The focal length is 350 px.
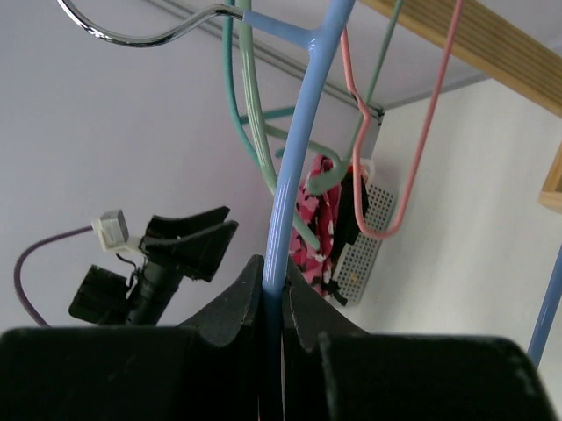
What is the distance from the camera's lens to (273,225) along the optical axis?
10.4 centimetres

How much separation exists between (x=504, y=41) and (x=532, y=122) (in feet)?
0.831

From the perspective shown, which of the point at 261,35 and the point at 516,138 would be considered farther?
the point at 261,35

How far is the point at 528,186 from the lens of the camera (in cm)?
49.6

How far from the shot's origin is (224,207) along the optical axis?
551 mm

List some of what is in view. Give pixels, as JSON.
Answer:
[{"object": "blue hanger", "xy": [294, 158]}, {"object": "chrome hook", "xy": [130, 40]}]

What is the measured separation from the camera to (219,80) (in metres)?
0.835

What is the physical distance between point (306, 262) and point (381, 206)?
20.2 centimetres

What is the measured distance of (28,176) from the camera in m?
0.715

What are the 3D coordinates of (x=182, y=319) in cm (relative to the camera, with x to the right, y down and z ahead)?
(-25.0, 27.0, 86.9)

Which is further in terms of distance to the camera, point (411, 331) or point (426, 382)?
point (411, 331)

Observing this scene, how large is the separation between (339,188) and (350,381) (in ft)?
2.097

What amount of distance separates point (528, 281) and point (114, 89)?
844 millimetres

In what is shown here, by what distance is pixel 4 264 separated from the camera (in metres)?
0.716

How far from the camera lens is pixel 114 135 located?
76.5 centimetres

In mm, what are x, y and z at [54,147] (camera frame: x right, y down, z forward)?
(-484, -140, 725)

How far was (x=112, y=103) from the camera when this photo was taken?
757 millimetres

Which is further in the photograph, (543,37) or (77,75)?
(77,75)
